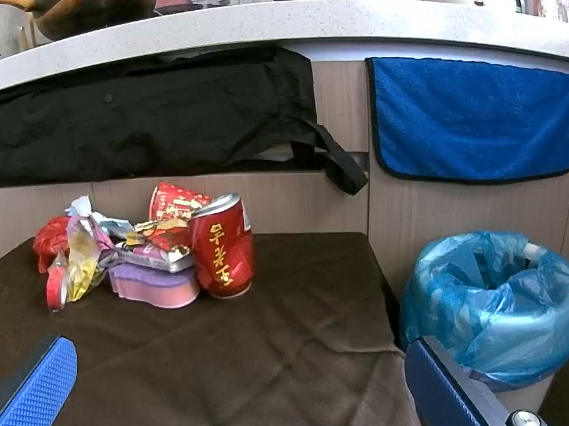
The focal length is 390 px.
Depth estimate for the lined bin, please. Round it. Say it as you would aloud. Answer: thirty-four centimetres
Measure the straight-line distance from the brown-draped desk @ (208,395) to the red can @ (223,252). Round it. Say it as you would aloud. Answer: sixteen centimetres
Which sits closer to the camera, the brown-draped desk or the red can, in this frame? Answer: the brown-draped desk
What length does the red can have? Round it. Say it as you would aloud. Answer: eleven centimetres
